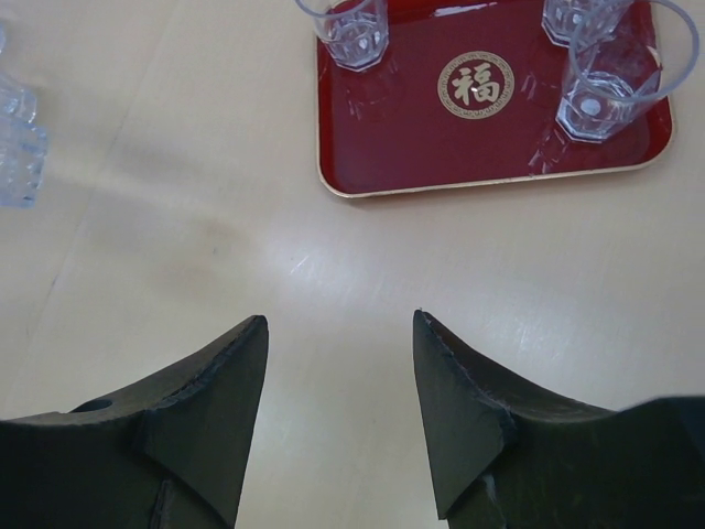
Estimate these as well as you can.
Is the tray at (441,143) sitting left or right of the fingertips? right
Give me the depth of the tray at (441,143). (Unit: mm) 320 millimetres
